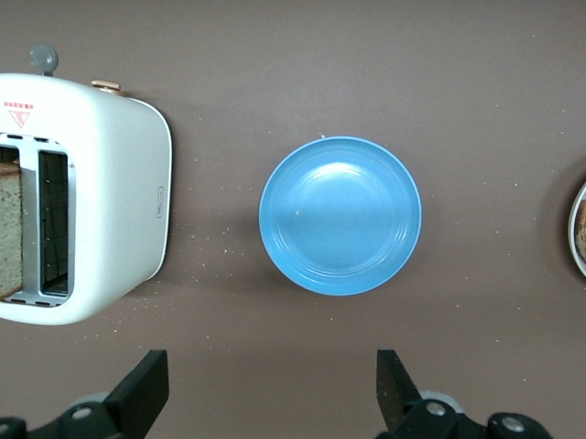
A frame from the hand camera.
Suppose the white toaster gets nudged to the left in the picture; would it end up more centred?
No.
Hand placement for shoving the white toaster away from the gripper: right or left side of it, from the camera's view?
Right.
